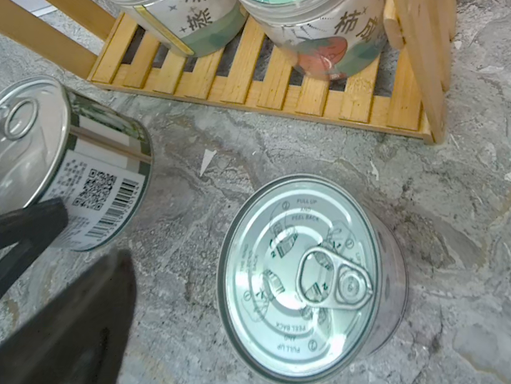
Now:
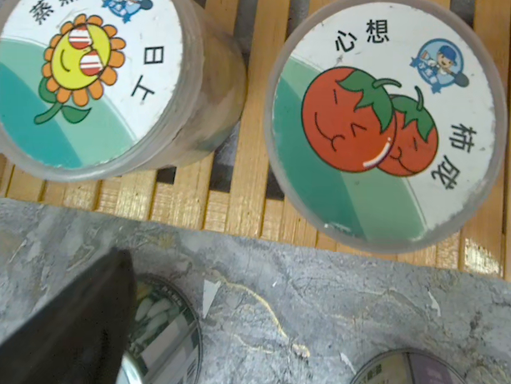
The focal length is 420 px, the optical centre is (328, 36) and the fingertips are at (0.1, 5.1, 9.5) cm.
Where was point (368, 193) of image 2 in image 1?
out of view
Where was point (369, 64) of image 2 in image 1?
out of view
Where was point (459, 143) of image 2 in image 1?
out of view
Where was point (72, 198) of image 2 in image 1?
[131, 78]
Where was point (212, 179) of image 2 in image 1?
[218, 68]
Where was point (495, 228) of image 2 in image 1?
[414, 94]
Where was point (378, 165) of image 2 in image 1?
out of view
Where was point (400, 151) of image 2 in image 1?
out of view
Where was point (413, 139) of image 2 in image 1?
out of view
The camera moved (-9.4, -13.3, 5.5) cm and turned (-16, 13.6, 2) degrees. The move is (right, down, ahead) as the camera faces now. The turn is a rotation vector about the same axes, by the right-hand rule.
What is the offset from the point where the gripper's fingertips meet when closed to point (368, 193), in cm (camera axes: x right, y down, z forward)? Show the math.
Same point in image 1: out of view, so can't triangulate
Depth ~ 13.9 cm
Right of the camera ~ 1.3 cm
Down from the camera ~ 4.9 cm
From the fingertips = (right, down, depth) - fingertips = (1.3, 4.9, 13.9) - (0.1, 5.1, 9.5) = (1.2, -0.2, 4.4) cm
Between the fingers? no
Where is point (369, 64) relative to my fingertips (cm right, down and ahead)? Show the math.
Same point in image 1: out of view, so can't triangulate
Depth ~ 14.8 cm
Right of the camera = (x - centre x) * depth / focal length = (369 - 328) * 14.8 / 420 = 1.4 cm
Down from the camera = (y - centre y) * depth / focal length = (64 - 36) * 14.8 / 420 = 1.0 cm
From the fingertips = (right, down, depth) - fingertips = (1.4, 1.0, 14.8) - (0.1, 5.1, 9.5) = (1.3, -4.1, 5.3) cm
Between the fingers? no
